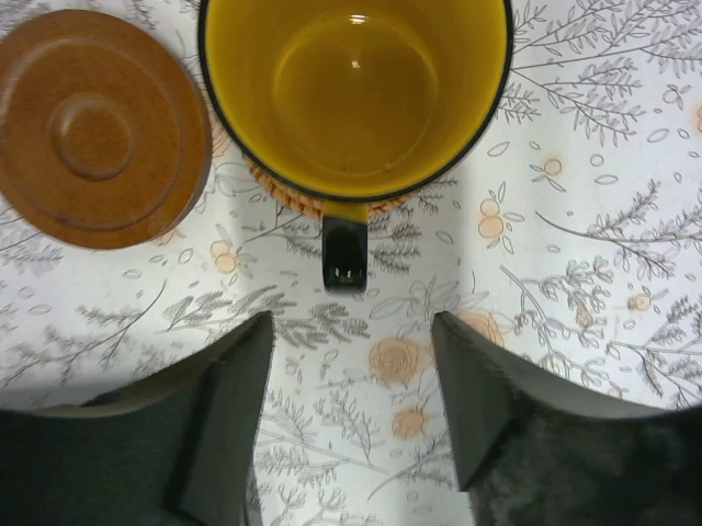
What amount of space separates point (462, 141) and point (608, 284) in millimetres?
153

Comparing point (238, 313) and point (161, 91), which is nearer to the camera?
point (161, 91)

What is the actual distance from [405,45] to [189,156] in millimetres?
112

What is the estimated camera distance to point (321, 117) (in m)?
0.20

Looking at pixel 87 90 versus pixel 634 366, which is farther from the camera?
pixel 634 366

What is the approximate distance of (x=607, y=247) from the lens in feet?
0.73

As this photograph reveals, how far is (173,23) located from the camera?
20.1cm

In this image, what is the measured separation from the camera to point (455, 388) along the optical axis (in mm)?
114

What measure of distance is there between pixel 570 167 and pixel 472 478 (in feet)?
0.57

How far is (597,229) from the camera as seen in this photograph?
0.22m

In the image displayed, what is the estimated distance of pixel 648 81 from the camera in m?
0.21

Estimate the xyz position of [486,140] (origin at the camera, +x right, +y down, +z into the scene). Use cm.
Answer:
(6.5, -6.3, 21.3)

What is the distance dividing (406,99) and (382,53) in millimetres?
23

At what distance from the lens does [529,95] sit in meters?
0.21

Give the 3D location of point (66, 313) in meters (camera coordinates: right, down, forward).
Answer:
(-0.156, 0.025, 0.230)

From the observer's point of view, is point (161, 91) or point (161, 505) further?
point (161, 91)

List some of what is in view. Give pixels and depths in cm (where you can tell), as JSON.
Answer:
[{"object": "woven coaster", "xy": [287, 197]}, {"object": "yellow cup", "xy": [357, 88], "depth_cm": 19.7}]

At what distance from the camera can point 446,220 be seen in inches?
8.67
